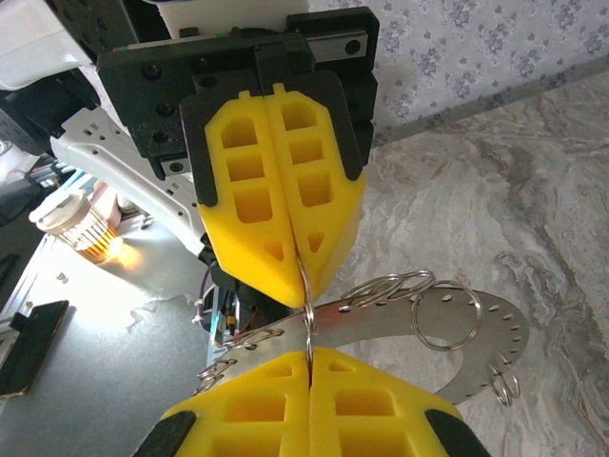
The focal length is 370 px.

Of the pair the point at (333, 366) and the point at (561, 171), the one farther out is the point at (561, 171).
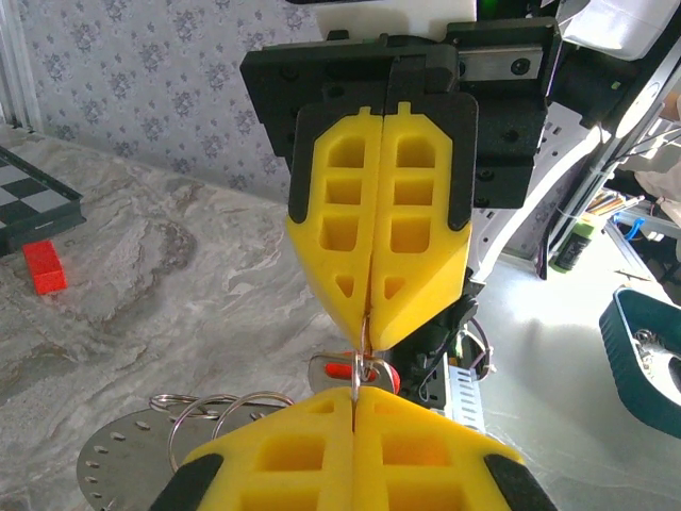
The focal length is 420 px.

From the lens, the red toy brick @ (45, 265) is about 19 inches away.
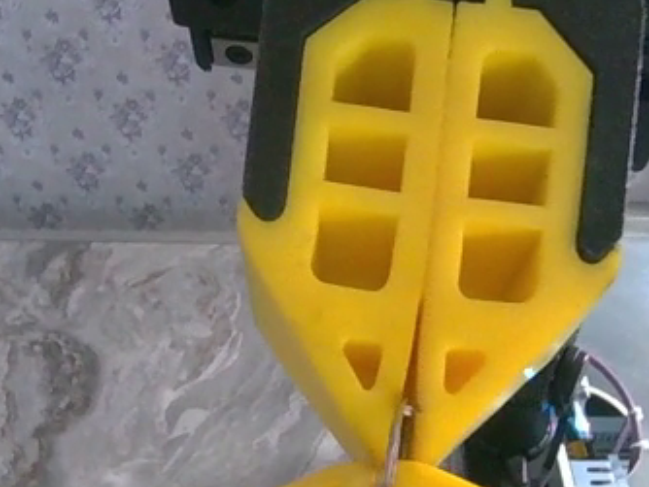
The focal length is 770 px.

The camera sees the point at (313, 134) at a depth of 4 inches.
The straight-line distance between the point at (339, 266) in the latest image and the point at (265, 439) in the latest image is 20 inches.
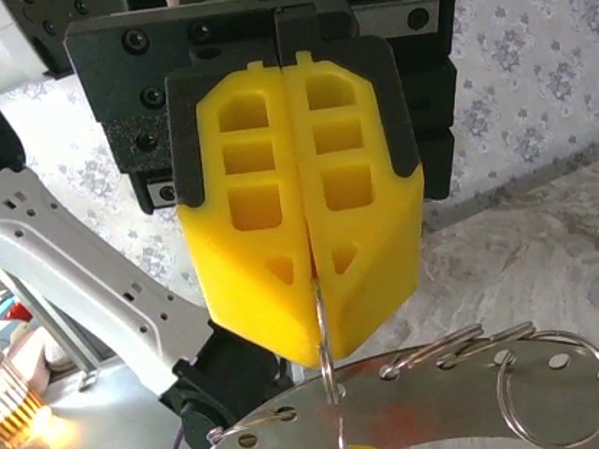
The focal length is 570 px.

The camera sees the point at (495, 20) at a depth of 26 inches.
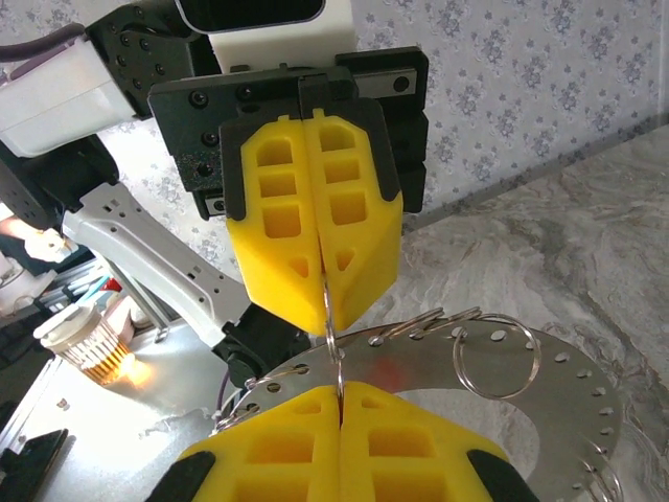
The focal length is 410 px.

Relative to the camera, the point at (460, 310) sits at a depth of 21 inches.
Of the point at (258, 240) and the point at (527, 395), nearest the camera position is the point at (258, 240).
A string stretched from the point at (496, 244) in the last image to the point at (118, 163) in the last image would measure 24 inches.
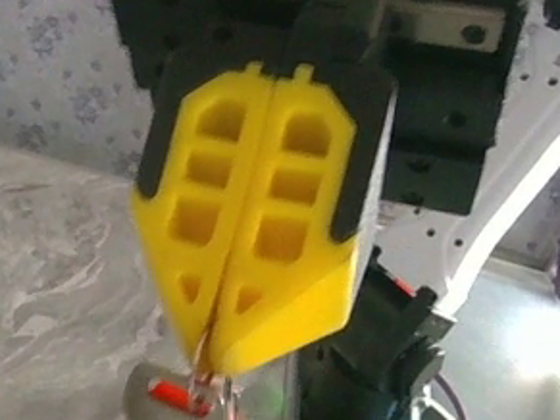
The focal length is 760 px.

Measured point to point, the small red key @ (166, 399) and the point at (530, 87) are 15 inches apart.
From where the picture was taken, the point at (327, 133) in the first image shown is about 5 inches away.
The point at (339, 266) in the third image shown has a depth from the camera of 4 inches.
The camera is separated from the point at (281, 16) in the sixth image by 7 inches.
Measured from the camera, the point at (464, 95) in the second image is 5 inches away.
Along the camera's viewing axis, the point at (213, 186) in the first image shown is 4 inches out.
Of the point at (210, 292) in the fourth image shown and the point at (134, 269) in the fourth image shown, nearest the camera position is the point at (210, 292) in the fourth image shown.
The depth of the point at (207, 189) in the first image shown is 4 inches.
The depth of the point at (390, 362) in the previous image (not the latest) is 5 inches.
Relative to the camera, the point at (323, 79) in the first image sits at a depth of 5 inches.
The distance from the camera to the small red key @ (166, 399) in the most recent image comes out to 7 inches.
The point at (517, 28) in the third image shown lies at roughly 4 inches from the camera.
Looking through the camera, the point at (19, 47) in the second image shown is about 28 inches away.
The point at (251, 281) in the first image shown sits 5 inches from the camera.
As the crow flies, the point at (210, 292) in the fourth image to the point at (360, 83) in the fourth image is 2 inches.
